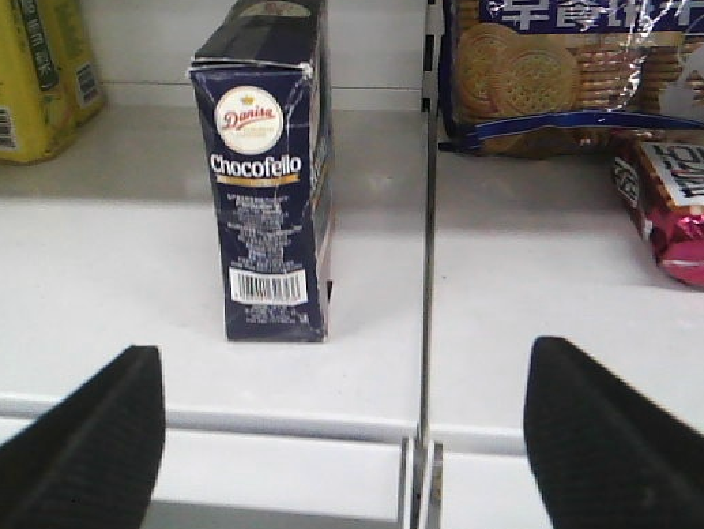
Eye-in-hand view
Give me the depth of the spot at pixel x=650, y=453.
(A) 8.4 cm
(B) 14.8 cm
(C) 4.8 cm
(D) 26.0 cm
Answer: A
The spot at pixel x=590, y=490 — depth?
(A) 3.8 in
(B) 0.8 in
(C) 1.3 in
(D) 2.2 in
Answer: A
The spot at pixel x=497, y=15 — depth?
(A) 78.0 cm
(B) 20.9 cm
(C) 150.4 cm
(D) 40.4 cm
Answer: D
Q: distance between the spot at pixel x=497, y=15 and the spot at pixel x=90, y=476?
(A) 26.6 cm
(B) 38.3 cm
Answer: B
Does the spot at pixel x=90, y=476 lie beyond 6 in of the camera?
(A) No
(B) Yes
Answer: A
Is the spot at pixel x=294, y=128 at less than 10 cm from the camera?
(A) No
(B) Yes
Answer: A
